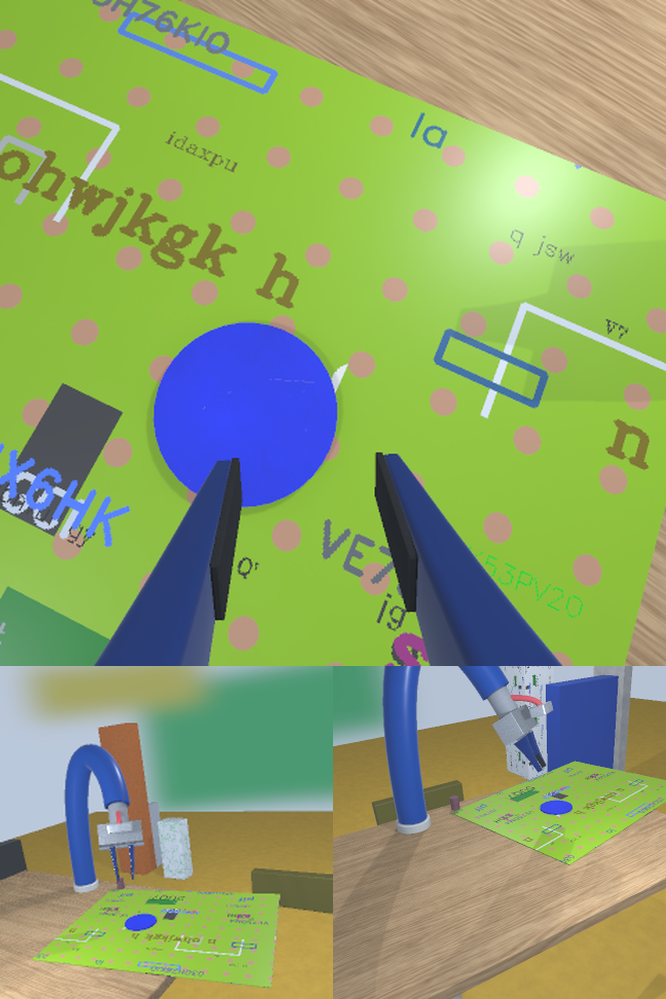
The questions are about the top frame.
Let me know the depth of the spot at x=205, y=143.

About 283 millimeters.

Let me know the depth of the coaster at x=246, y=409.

About 244 millimeters.

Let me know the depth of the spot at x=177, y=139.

About 282 millimeters.

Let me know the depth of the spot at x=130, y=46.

About 295 millimeters.

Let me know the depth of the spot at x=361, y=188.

About 285 millimeters.

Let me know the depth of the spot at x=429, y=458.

About 251 millimeters.

